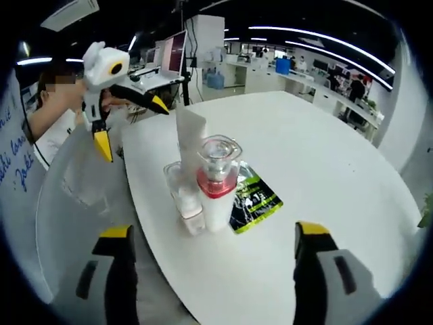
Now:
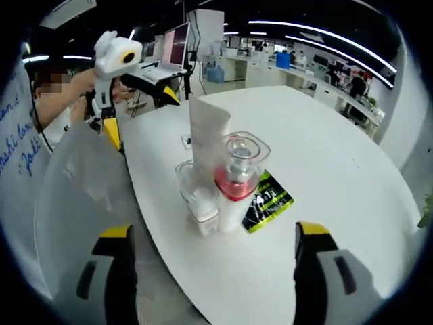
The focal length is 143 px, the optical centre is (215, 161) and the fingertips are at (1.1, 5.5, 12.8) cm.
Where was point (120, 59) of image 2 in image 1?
[108, 71]
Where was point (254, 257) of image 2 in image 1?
[240, 257]
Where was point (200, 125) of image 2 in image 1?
[184, 130]
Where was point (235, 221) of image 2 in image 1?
[221, 220]
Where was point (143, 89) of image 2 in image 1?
[133, 99]
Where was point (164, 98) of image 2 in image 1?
[153, 107]
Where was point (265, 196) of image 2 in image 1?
[254, 199]
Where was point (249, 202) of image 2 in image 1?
[235, 202]
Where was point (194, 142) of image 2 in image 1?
[180, 145]
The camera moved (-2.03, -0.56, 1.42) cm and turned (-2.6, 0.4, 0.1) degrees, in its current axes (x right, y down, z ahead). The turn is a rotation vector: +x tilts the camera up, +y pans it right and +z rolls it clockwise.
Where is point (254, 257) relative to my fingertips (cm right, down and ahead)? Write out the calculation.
Match in image 1: (240, 257)
Lens distortion: too large to triangulate
Depth by eye ~ 17.9 cm
Right of the camera ~ 6.0 cm
Down from the camera ~ 14.9 cm
From the fingertips = (right, down, depth) - fingertips = (6.0, 14.9, 17.9) - (1.1, 5.5, 12.8) = (4.9, 9.4, 5.1) cm
Would closing now pinch that exact spot? no
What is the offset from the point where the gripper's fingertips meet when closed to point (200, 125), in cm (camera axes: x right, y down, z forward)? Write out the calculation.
Match in image 1: (184, 130)
Lens distortion: small
Without the rotation = (184, 130) rotated by (2.6, -0.4, -0.1) degrees = (183, 123)
Disparity in x = 183 - 200 = -17 px
Pixels from centre = 183 - 215 = -32 px
Depth = (focal length * move right - pixels from centre * move ahead) / disparity = (143 * (-2.03) - (-32) * 1.42) / (-17) = (-290.29 - (-45.44)) / (-17) = -244.85 / (-17) = 14.4 cm
Right of the camera = (x - centre x) * depth / focal length = (200 - 215) * 14.4 / 143 = -1.5 cm
Down from the camera = (y - centre y) * depth / focal length = (125 - 161) * 14.4 / 143 = -3.6 cm
From the fingertips = (right, down, depth) - fingertips = (-1.5, -3.6, 14.4) - (1.1, 5.5, 12.8) = (-2.6, -9.1, 1.6) cm
Would closing now pinch that exact spot? no
